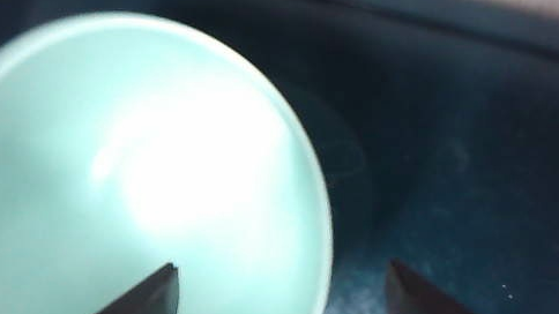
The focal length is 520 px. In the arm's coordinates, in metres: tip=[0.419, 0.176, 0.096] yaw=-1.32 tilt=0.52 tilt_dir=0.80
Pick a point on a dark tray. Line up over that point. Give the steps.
Dark tray: pixel (471, 126)
Where the gripper would land: (330, 251)
Gap right in the image ~ 0.046 m
Gap up in the image ~ 0.043 m
Image right, in the arm's axes = (cos(yaw), sin(yaw)) = (cos(-1.32), sin(-1.32)) = (0.248, -0.969)
Image up, in the arm's axes = (-sin(yaw), cos(yaw)) = (0.969, 0.248)
Move = gap right * image right + gap up * image up = 0.046 * (0.248, -0.969) + 0.043 * (0.969, 0.248) = (0.053, -0.034) m
New position = tip + move = (0.419, 0.176) + (0.053, -0.034) = (0.472, 0.142) m
Length of the move = sqrt(0.053**2 + (-0.034)**2) = 0.063 m
Lined up already (within 0.02 m)? 0.063 >= 0.02, so no
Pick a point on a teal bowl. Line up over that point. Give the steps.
Teal bowl: pixel (114, 147)
Where the gripper would land: (330, 251)
Gap right in the image ~ -0.076 m
Gap up in the image ~ 0.036 m
Image right, in the arm's axes = (cos(yaw), sin(yaw)) = (cos(-1.32), sin(-1.32)) = (0.248, -0.969)
Image up, in the arm's axes = (-sin(yaw), cos(yaw)) = (0.969, 0.248)
Move = gap right * image right + gap up * image up = -0.076 * (0.248, -0.969) + 0.036 * (0.969, 0.248) = (0.016, 0.083) m
New position = tip + move = (0.419, 0.176) + (0.016, 0.083) = (0.435, 0.259) m
Length of the move = sqrt(0.016**2 + 0.083**2) = 0.085 m
Lined up already (within 0.02 m)? 0.085 >= 0.02, so no
